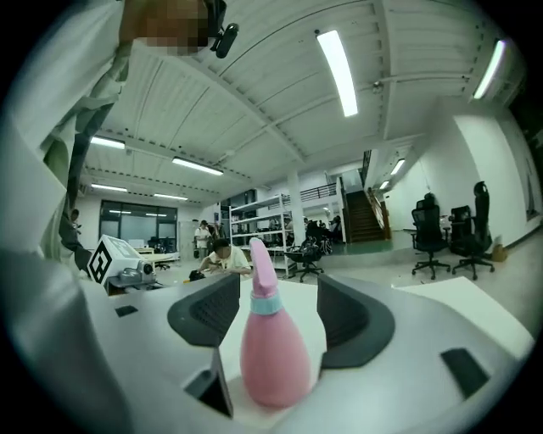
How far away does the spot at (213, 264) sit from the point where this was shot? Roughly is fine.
162 centimetres
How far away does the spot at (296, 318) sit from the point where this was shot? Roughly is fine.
45 centimetres
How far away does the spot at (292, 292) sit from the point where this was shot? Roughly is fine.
71 centimetres
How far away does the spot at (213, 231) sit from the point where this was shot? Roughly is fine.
454 centimetres
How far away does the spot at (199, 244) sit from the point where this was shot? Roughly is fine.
404 centimetres
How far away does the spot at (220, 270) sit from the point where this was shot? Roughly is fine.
160 centimetres
